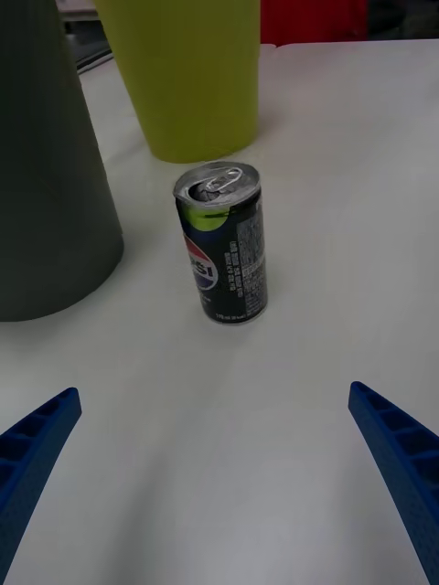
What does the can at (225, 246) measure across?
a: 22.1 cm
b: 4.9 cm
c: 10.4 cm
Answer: b
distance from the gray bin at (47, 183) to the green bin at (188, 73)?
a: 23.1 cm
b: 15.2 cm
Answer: a
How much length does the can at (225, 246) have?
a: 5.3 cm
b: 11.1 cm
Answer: b
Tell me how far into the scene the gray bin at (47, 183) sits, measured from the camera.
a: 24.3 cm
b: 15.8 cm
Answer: a
